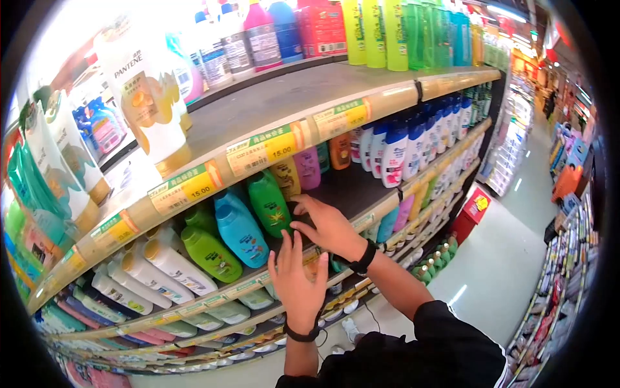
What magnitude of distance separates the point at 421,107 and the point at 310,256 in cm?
46.7

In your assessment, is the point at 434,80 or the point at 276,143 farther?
the point at 434,80

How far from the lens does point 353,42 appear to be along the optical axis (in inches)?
14.28

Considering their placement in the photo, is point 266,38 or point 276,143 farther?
point 266,38

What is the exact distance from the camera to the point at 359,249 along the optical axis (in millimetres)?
336

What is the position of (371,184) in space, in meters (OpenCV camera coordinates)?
(0.205, -0.005, 0.579)

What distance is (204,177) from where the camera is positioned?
19.3 centimetres

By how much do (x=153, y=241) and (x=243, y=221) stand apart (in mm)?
159

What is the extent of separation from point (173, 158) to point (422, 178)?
0.559 metres

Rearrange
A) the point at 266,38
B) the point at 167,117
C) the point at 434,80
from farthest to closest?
the point at 266,38, the point at 434,80, the point at 167,117

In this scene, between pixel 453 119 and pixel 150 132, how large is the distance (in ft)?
2.316

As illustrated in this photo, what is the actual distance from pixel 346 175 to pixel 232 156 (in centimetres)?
43.3

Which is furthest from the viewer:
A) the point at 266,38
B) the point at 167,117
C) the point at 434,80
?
the point at 266,38

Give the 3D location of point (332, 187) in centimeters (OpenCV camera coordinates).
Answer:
(8.7, 0.1, 59.5)

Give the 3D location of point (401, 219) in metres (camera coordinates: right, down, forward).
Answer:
(0.341, 0.116, 0.631)

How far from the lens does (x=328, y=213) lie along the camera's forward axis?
34.9cm

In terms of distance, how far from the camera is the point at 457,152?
1.825 feet

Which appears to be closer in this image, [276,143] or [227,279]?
[276,143]

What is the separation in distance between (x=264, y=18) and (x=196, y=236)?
0.567 m

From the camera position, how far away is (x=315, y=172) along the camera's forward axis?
1.603ft

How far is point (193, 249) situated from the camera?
0.271 metres

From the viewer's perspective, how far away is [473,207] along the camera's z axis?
120.3 cm

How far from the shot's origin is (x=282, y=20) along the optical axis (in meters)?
0.418
